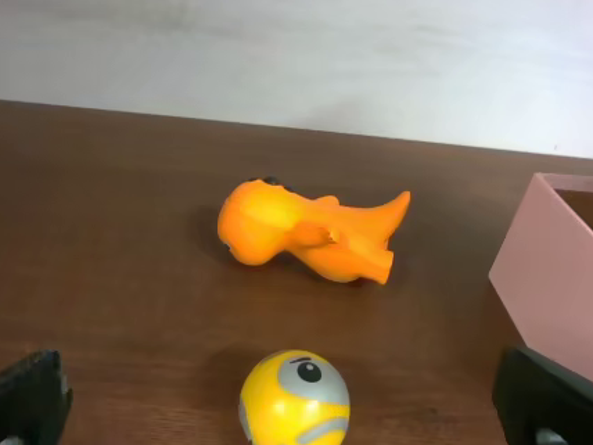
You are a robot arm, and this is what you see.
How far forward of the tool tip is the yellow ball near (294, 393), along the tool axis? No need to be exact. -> Around 9 cm
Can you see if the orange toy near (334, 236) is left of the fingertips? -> No
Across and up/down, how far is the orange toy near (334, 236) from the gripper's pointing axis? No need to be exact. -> Right: 3 cm / down: 8 cm
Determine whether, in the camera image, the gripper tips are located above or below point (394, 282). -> Below
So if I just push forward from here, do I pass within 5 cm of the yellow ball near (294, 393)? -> No
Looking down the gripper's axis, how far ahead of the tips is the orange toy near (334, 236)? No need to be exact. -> Around 21 cm
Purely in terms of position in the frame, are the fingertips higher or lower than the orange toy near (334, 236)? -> Lower
